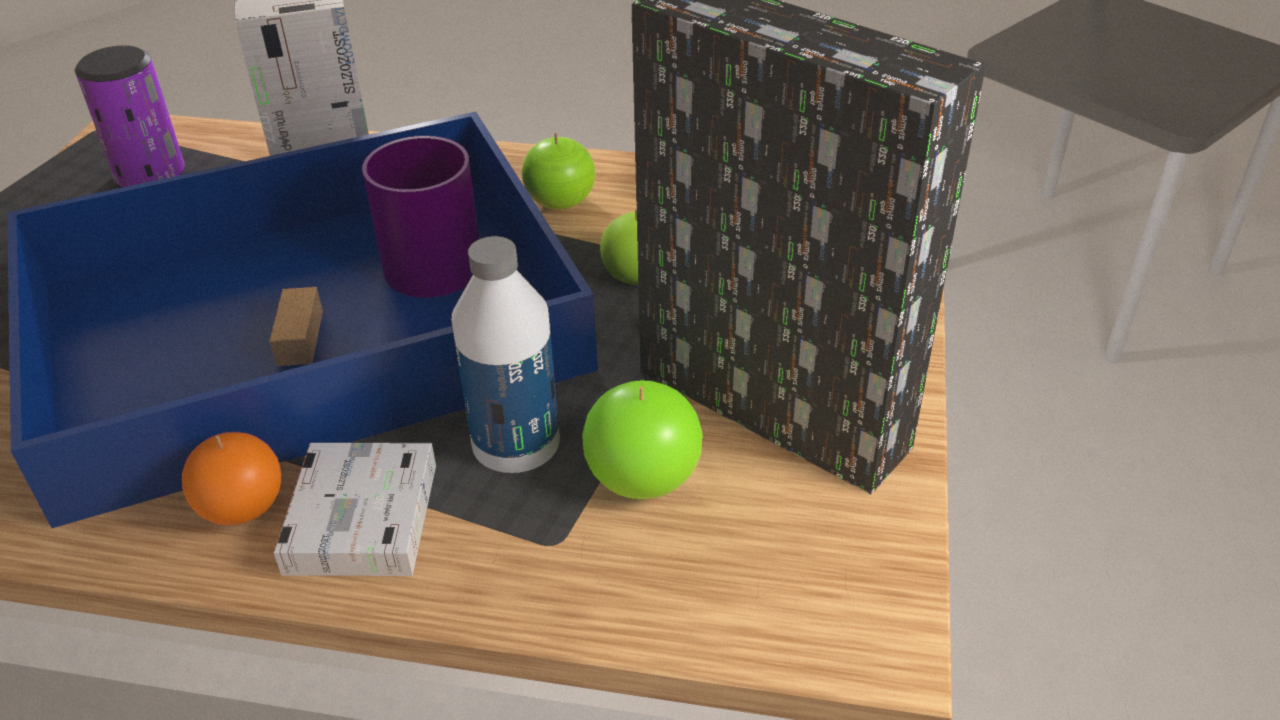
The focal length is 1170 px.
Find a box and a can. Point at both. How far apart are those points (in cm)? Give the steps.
Box: pixel (796, 220), depth ≈ 71.3 cm
Can: pixel (130, 114), depth ≈ 106.2 cm
Offset in the image plane ≈ 57.7 cm
Depth offset = 106.2 − 71.3 = 34.9 cm
Distance = √(offset in the image plane² + depth offset²) = √(57.7² + 34.9²) = 67.4 cm
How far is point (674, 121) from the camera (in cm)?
73.7
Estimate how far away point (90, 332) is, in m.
0.951
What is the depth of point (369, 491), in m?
0.783
